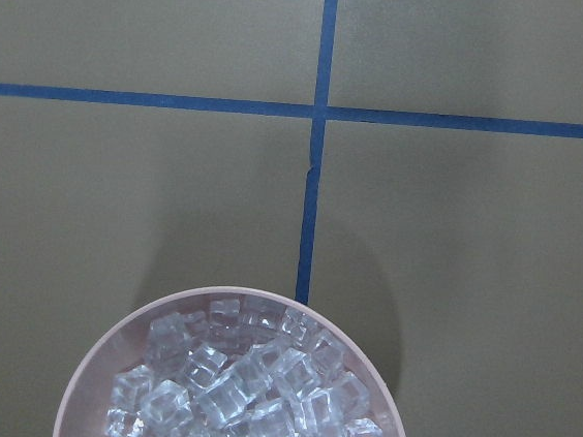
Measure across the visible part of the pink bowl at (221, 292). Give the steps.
Actual span ≈ 16.6 cm
Edges: (79, 366), (373, 366)
Span in pixels = 373 - 79 = 294 px
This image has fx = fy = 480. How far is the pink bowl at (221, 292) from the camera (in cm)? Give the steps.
Depth = focal length × actual span / span in pixels = 480 × 16.6 / 294 = 27.1 cm
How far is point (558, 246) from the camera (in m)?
0.345
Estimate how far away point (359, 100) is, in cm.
36.3
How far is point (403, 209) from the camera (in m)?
0.355
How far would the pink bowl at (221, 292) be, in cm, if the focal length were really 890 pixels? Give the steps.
Depth = focal length × actual span / span in pixels = 890 × 16.6 / 294 = 50.3 cm
